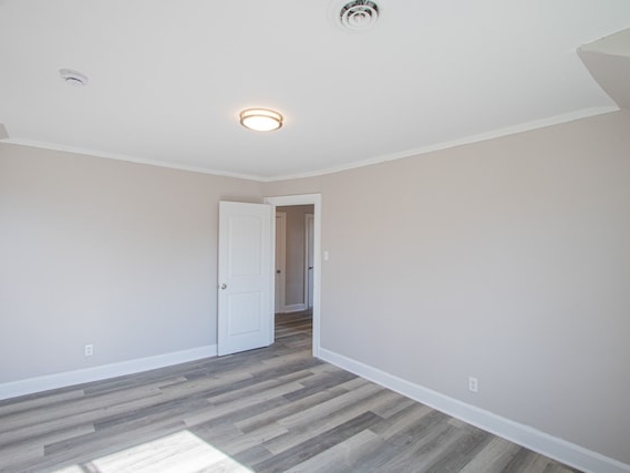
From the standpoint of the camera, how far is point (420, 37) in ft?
4.94

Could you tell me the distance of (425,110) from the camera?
7.69ft

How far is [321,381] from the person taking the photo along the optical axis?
12.0 feet

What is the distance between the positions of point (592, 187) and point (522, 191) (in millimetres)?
421

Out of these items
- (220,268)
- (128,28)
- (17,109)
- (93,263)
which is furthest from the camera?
(220,268)

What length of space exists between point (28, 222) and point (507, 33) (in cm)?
408

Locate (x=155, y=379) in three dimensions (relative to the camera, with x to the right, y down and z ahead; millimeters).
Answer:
(-1771, 1583, 3600)

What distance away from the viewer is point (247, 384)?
139 inches

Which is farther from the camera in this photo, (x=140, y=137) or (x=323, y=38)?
(x=140, y=137)

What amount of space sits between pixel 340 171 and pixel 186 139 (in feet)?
6.12

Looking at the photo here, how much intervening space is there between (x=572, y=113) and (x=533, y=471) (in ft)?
8.11

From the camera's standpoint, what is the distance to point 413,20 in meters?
1.39

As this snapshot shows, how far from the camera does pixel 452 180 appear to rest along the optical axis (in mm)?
3055

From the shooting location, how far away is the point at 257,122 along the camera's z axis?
2.43m

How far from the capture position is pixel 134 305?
3.78m

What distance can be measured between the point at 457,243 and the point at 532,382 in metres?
1.20

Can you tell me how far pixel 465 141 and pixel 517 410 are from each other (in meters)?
2.23

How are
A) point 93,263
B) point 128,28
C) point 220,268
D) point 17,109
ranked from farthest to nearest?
point 220,268 → point 93,263 → point 17,109 → point 128,28

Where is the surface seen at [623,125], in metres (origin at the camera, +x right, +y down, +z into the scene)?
(1.99, -0.71, 2.19)

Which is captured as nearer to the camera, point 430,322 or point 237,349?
point 430,322

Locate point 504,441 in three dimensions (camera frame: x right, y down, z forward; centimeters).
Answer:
(147, 159, 261)

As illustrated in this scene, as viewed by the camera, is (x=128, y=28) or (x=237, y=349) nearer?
(x=128, y=28)

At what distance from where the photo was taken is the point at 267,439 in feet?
8.40
